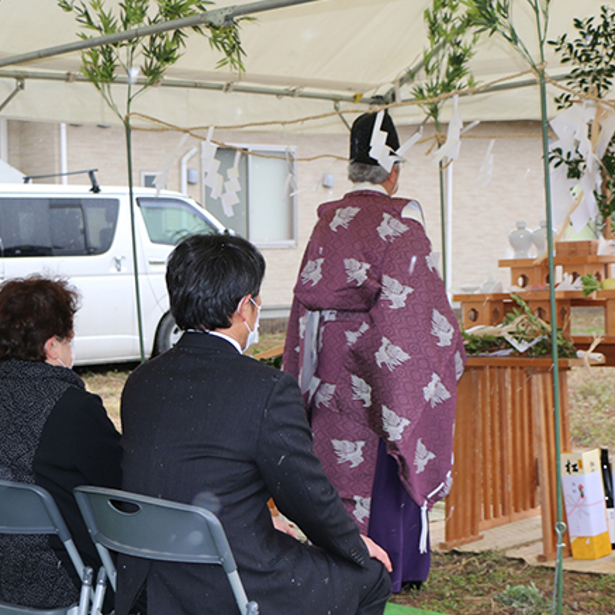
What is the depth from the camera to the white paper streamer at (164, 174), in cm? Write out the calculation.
Edge pixels: (184, 132), (156, 193)
Actual size parallel to the image plane ≈ 31.7 cm
Apparent size = √((184 - 156)² + (193 - 132)²) = 67 px
Focal length ≈ 1010 px
Depth = focal length · actual size / apparent size = 1010 · 31.7 / 67 = 477.9 cm
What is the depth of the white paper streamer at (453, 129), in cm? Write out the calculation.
Edge pixels: (458, 95), (436, 161)
Actual size parallel to the image plane ≈ 22.1 cm
Apparent size = √((458 - 436)² + (161 - 95)²) = 70 px
Depth = focal length · actual size / apparent size = 1010 · 22.1 / 70 = 318.9 cm
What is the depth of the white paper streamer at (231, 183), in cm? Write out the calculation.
Edge pixels: (238, 150), (229, 217)
Actual size parallel to the image plane ≈ 33.9 cm
Apparent size = √((238 - 229)² + (217 - 150)²) = 68 px
Depth = focal length · actual size / apparent size = 1010 · 33.9 / 68 = 503.5 cm
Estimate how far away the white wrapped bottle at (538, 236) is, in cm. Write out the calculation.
Edge pixels: (540, 220), (541, 255)
Actual size parallel to the image plane ≈ 15.3 cm
Apparent size = √((541 - 540)² + (255 - 220)²) = 35 px
Depth = focal length · actual size / apparent size = 1010 · 15.3 / 35 = 441.5 cm
